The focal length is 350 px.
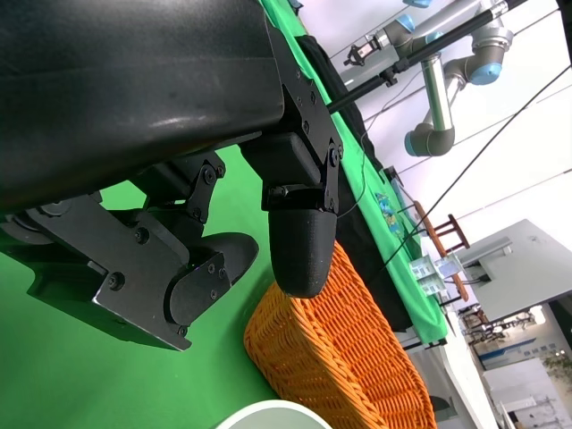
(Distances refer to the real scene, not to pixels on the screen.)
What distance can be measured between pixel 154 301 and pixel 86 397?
15.9 centimetres

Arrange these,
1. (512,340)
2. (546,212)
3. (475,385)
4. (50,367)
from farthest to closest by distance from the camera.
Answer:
1. (512,340)
2. (546,212)
3. (475,385)
4. (50,367)

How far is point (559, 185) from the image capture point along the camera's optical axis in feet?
5.581

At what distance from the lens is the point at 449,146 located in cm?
134.2

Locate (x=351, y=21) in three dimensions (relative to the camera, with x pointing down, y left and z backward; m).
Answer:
(-0.859, -0.266, -1.540)

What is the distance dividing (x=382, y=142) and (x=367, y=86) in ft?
3.700

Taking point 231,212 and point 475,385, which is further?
point 475,385

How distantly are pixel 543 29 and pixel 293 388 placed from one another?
1890mm

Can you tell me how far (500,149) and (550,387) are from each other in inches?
197.10

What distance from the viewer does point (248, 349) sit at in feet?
1.058

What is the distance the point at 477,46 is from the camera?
4.506 feet

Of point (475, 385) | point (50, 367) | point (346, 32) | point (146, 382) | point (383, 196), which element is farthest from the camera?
point (346, 32)

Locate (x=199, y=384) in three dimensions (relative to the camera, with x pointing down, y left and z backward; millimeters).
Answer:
(128, 70, -262)

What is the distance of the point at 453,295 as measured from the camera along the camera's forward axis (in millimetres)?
1124

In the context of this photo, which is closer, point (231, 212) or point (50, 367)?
point (50, 367)

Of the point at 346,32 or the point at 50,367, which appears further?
the point at 346,32

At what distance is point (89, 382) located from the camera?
0.198 metres

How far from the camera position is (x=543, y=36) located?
4.989ft

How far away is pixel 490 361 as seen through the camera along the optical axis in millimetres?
5010

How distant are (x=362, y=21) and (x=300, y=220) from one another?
5.496ft

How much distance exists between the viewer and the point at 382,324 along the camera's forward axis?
45.0 centimetres

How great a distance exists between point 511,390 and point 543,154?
483.8cm

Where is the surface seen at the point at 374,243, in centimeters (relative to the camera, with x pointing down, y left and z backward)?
(7.1, -20.6, -87.6)
